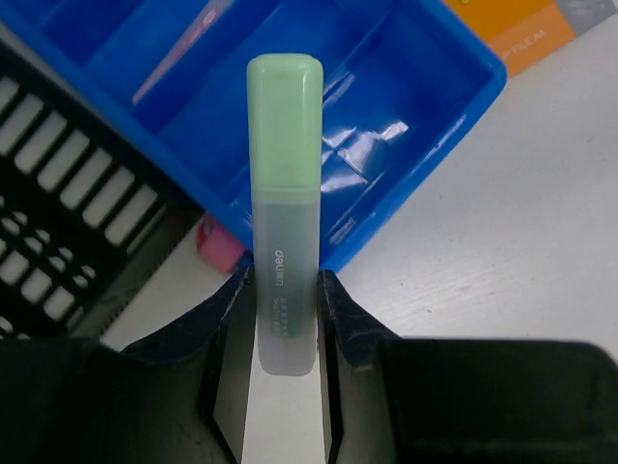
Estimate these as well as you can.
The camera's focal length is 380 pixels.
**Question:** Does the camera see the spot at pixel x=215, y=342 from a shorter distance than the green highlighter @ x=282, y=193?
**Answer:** Yes

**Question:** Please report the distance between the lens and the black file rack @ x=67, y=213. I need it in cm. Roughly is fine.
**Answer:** 32

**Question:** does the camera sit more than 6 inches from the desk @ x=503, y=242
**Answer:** Yes

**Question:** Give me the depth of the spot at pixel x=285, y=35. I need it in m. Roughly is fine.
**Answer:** 0.32

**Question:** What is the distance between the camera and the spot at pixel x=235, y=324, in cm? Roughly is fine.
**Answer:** 10

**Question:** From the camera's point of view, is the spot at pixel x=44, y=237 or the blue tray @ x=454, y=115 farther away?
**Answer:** spot at pixel x=44, y=237

